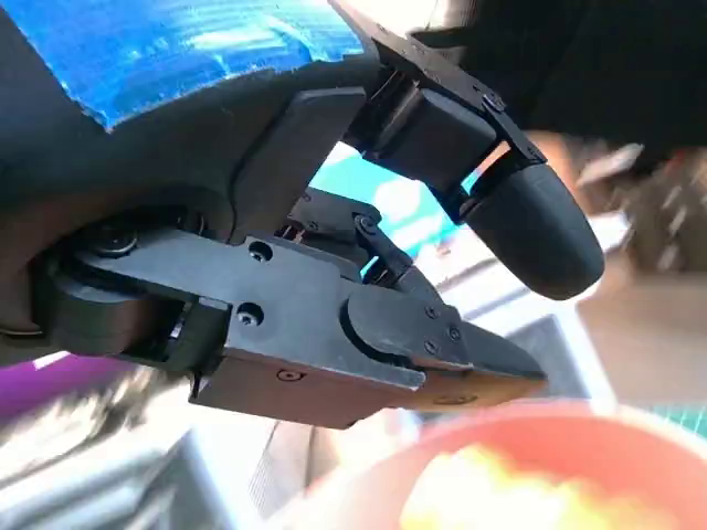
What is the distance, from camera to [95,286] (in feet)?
0.19
